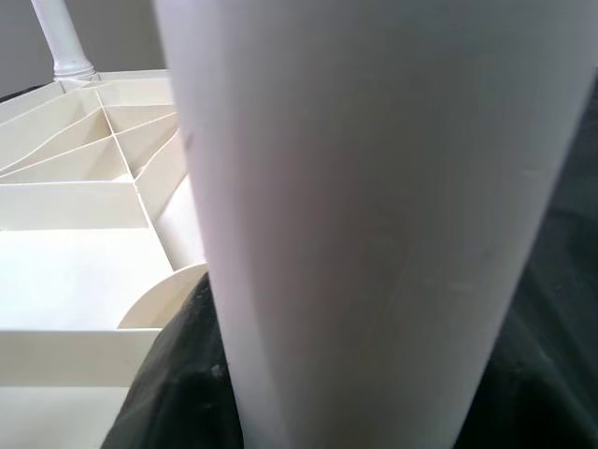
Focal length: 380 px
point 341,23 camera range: 1.6in
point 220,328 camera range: 2.4in
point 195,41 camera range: 1.9in
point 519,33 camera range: 1.6in
